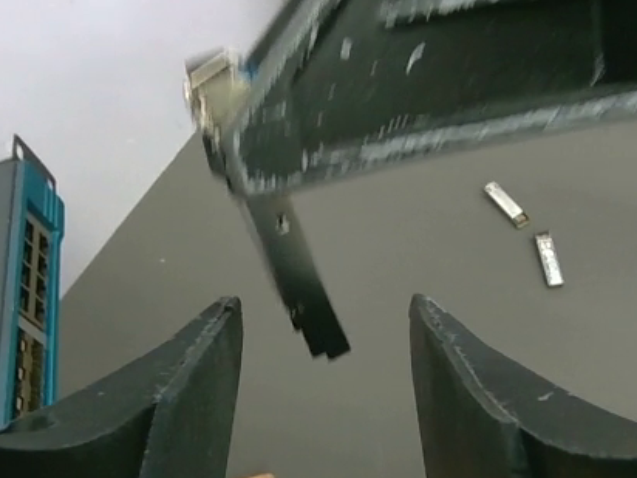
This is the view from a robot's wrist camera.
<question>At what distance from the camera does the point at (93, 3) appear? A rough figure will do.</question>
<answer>0.60 metres.</answer>
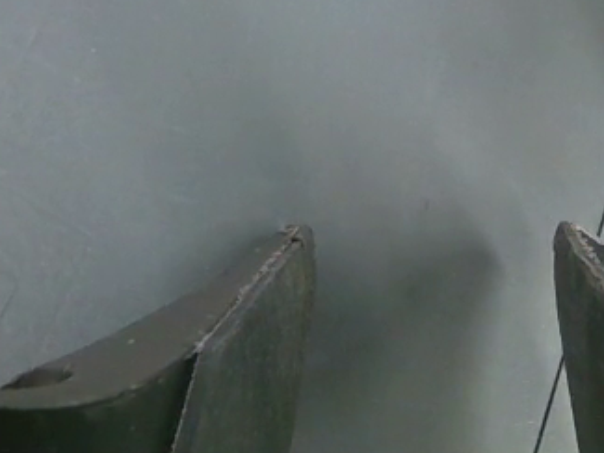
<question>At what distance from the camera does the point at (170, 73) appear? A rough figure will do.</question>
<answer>0.16 metres.</answer>
